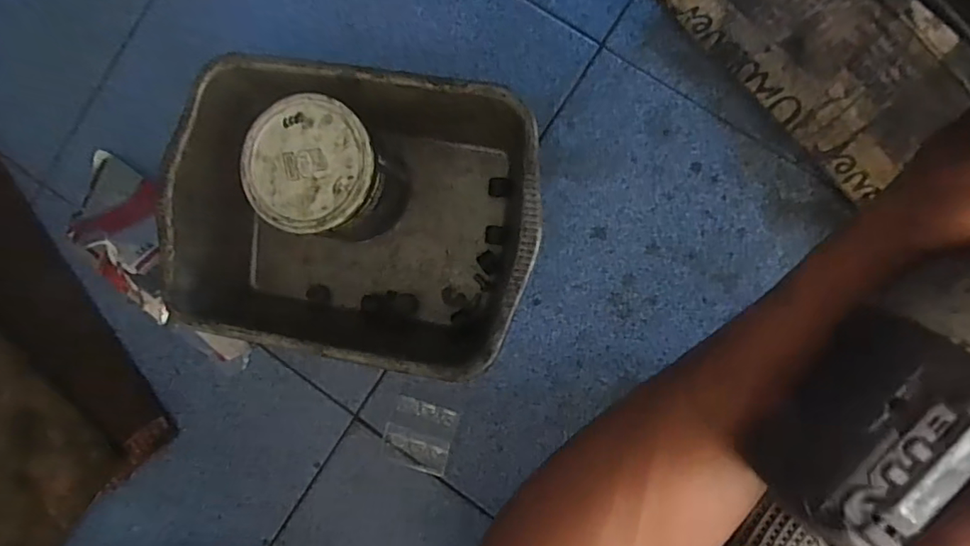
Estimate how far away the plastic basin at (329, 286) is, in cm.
45.8
